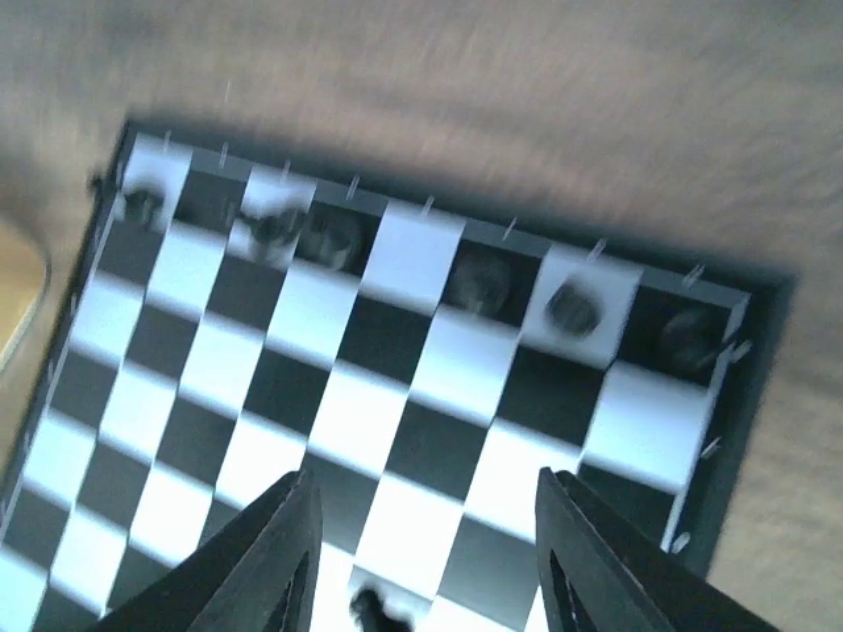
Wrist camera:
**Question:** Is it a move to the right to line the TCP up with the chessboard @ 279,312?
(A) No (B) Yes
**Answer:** A

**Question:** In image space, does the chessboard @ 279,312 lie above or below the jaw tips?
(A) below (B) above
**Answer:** B

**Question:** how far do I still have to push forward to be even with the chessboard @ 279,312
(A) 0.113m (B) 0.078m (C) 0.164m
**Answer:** A

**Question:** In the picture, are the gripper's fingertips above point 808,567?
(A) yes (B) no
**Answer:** A

